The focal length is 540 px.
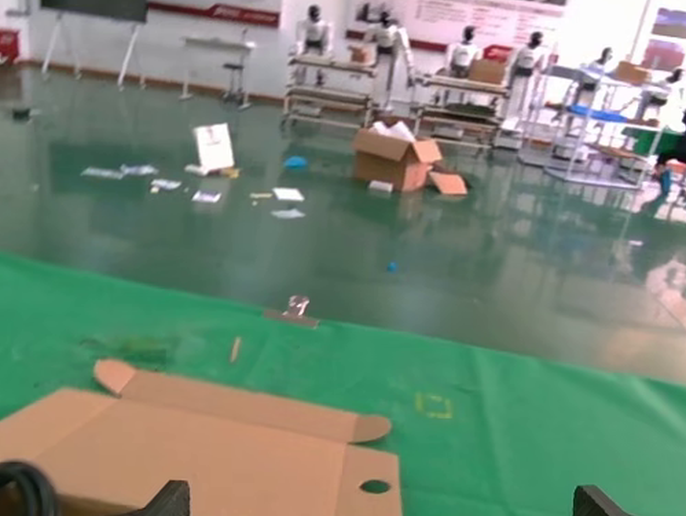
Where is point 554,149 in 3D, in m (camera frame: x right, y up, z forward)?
(2.370, 1.215, 6.002)

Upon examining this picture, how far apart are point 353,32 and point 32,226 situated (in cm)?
465.6

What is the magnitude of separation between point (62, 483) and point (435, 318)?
2.33 meters

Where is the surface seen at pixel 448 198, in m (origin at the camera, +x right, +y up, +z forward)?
(0.902, 0.502, 4.594)

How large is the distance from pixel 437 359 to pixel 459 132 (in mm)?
5882

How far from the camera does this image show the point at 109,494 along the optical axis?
14.29 inches

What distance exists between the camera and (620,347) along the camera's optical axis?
2657 mm

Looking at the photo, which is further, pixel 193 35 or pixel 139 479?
pixel 193 35

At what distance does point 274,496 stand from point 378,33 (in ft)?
20.70

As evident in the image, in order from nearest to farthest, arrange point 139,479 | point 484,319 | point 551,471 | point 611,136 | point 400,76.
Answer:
1. point 139,479
2. point 551,471
3. point 484,319
4. point 611,136
5. point 400,76

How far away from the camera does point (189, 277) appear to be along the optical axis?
2522 millimetres

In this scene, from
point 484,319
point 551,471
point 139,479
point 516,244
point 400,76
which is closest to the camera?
point 139,479

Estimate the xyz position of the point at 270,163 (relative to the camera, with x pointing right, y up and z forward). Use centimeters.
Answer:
(-61.9, 80.7, 461.8)

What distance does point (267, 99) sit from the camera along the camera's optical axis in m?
6.59

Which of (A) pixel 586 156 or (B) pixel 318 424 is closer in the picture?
(B) pixel 318 424

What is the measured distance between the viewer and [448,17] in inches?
243.24

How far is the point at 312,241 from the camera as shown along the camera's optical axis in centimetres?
323.4

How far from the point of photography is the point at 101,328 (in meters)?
0.64

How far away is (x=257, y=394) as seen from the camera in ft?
1.85

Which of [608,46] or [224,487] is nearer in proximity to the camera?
[224,487]

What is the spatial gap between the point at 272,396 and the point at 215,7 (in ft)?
21.84

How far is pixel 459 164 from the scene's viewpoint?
5575mm

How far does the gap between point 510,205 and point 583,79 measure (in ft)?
7.18
